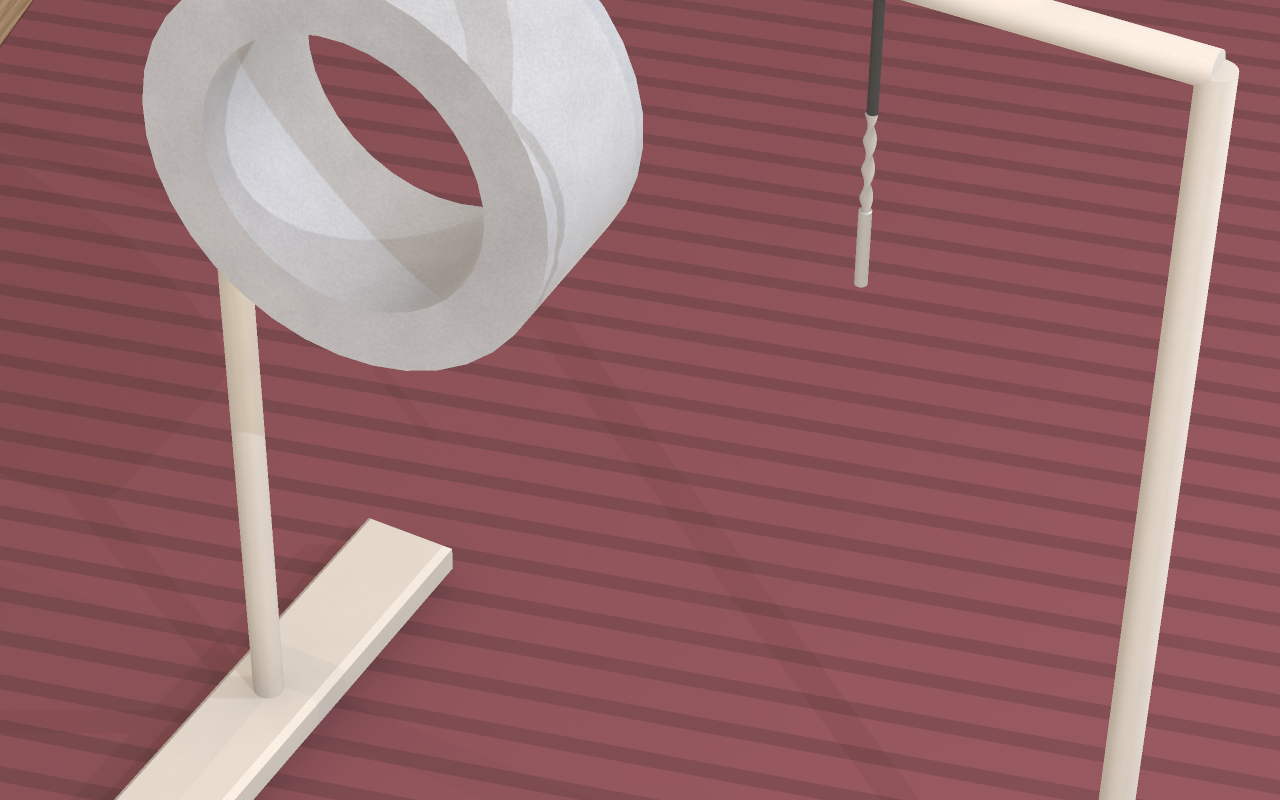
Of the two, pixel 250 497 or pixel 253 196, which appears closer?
pixel 253 196

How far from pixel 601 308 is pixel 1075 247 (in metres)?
0.169

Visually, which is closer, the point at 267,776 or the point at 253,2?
the point at 253,2

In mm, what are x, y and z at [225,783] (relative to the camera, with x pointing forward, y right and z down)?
(990, -118, 109)

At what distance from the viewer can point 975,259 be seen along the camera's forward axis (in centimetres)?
120.8

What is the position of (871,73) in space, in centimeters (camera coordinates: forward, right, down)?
(78.0, 5.2, -7.3)

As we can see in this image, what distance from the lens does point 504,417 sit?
1140 mm

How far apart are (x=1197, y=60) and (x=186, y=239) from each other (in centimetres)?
55.3

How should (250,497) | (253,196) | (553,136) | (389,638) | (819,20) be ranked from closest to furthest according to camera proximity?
1. (553,136)
2. (253,196)
3. (250,497)
4. (389,638)
5. (819,20)

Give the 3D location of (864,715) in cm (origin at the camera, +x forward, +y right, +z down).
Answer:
(103.4, 6.7, 9.4)

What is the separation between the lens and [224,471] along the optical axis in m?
1.117

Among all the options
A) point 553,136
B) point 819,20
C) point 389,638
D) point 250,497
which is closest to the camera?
point 553,136

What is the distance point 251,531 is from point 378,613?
8.1 centimetres

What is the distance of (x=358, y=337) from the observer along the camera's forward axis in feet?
2.759

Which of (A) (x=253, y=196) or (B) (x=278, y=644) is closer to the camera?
(A) (x=253, y=196)

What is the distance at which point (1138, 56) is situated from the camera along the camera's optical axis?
738mm

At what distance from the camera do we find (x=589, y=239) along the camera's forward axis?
0.824 meters

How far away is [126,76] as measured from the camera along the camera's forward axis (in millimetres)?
1290

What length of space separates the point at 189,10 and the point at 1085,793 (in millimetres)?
372

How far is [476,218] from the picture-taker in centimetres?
86.0

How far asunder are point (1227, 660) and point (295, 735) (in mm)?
282

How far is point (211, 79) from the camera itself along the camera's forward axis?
32.02 inches

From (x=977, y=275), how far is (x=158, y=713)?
33.7 cm
